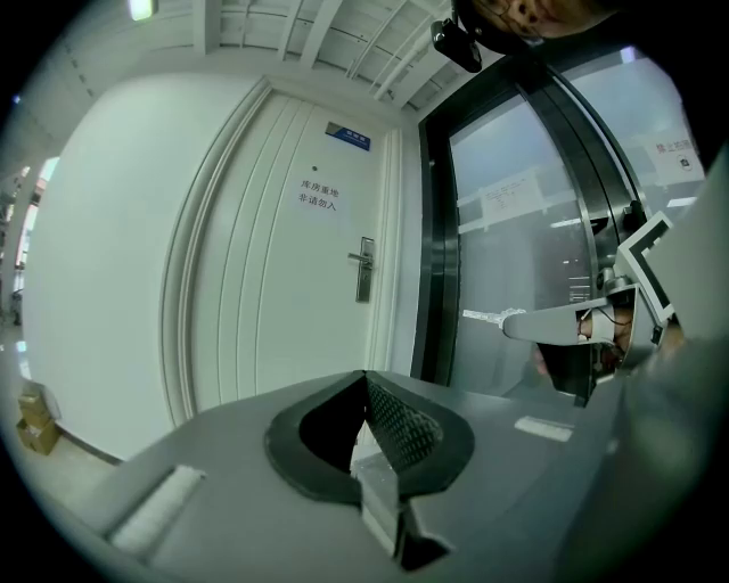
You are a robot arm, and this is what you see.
Depth of the spot at (377, 319) from the viewer?
(A) 115 inches
(B) 33 inches
(C) 18 inches
(D) 61 inches
Answer: B
Depth of the spot at (383, 378) from the viewer?
(A) 2 inches
(B) 1 inch
(C) 4 inches
Answer: C
In this image, is the spot at (506, 294) over 11 inches away from the camera?
(A) No
(B) Yes
Answer: B
Depth reading at the spot at (227, 245)?
(A) 11 inches
(B) 22 inches
Answer: B
How far does the spot at (280, 363) lie from the point of view of this shot?
(A) 40 inches
(B) 16 inches
(C) 25 inches
Answer: C
What's the z-distance of the spot at (445, 313) from the camera?
(A) 23 inches
(B) 57 inches
(C) 36 inches
Answer: C
What's the distance to the spot at (354, 173) from the camera position?
(A) 73 inches
(B) 159 inches
(C) 33 inches
(D) 349 inches
Answer: C
